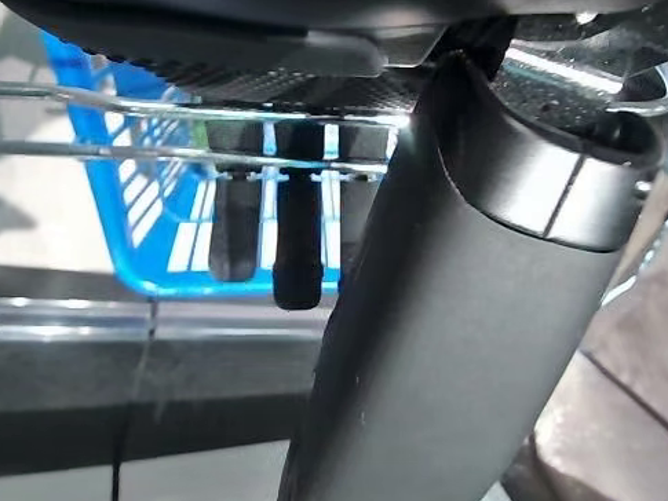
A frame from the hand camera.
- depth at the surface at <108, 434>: 740 millimetres
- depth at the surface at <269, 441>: 900 millimetres
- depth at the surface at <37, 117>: 543 millimetres
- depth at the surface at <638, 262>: 990 millimetres
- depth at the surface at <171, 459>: 803 millimetres
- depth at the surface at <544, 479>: 1152 millimetres
